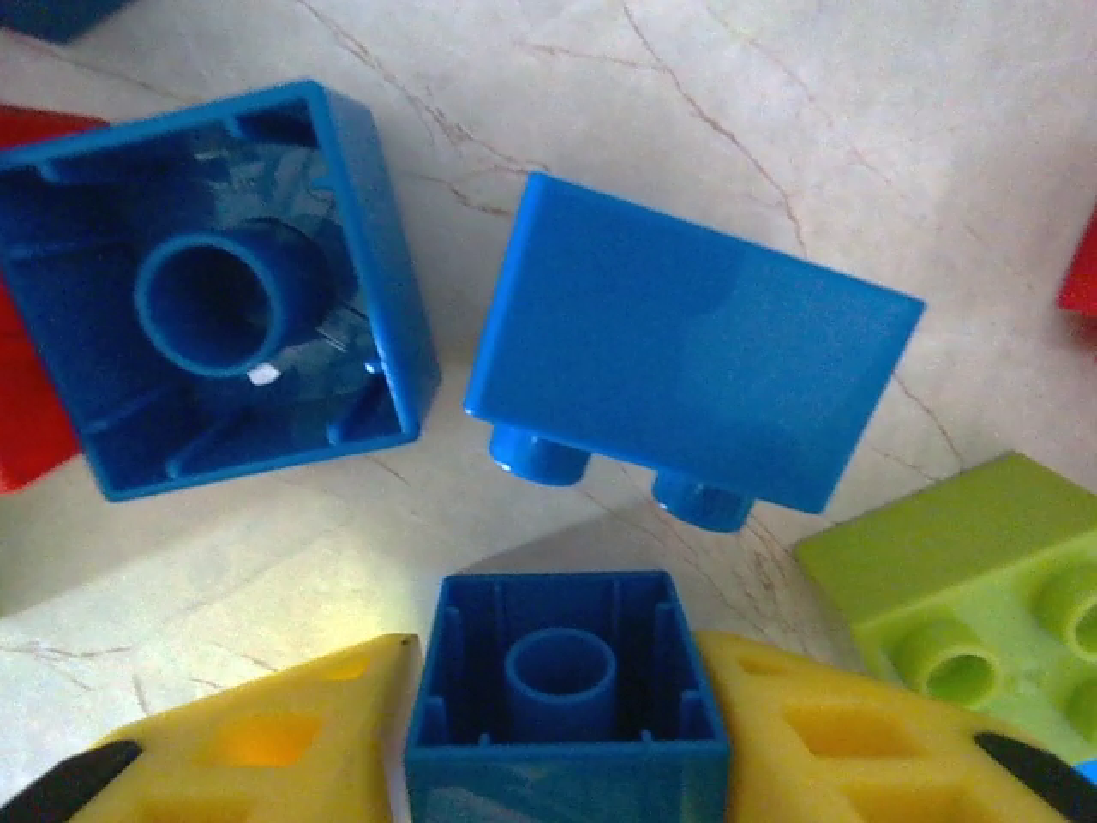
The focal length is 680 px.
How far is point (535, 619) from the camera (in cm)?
9.0
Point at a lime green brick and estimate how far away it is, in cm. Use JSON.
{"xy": [962, 583], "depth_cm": 7.5}
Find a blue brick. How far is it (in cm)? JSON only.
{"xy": [196, 247], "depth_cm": 6.2}
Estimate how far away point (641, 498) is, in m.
0.090
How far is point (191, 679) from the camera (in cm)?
9.9
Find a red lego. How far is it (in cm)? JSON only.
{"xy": [1080, 287], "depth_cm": 7.9}
